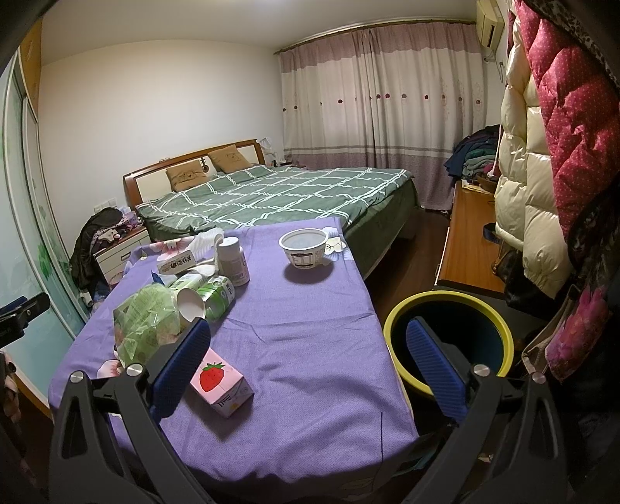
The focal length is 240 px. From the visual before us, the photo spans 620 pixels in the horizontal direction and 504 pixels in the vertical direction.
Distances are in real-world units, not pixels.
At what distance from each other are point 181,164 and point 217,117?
0.860 meters

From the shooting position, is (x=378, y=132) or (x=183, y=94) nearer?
(x=183, y=94)

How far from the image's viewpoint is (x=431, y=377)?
0.266 feet

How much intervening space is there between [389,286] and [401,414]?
147.4 cm

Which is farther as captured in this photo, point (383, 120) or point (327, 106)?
point (327, 106)

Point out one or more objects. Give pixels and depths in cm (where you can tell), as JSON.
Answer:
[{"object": "yellow-rimmed bin", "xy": [451, 338]}, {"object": "crumpled green plastic bag", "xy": [145, 318], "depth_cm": 23.4}, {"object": "white tub", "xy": [306, 248]}, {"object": "purple flowered cloth", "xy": [310, 310], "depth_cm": 35.1}, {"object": "pink strawberry milk carton", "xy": [221, 384], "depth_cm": 20.5}, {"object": "wooden cabinet", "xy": [469, 244], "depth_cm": 79.1}]

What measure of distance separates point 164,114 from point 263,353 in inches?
113.04

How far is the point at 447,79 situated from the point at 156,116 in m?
3.365

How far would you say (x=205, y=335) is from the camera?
0.350 ft

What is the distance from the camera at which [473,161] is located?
1.642 m

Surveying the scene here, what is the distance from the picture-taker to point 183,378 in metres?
0.080

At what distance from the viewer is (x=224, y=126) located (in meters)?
2.658

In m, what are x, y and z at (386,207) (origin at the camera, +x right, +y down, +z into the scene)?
(0.520, -0.301, 1.487)

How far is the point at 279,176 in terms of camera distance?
8.290ft

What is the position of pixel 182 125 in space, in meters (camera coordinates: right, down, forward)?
(-1.464, -1.503, 2.213)

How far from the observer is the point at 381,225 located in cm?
142.5

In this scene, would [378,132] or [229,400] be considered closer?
[229,400]

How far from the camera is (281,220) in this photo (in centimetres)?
120.1
